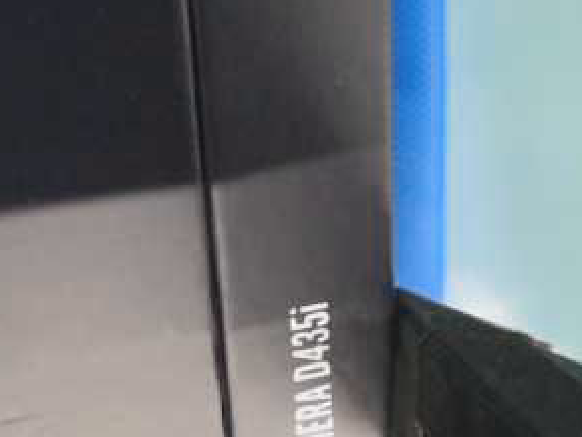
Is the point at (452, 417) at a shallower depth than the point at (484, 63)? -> yes
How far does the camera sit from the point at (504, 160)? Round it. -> 25 cm
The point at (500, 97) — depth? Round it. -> 25 cm
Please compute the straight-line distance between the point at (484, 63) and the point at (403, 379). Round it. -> 10 cm
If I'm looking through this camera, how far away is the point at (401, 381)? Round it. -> 16 cm
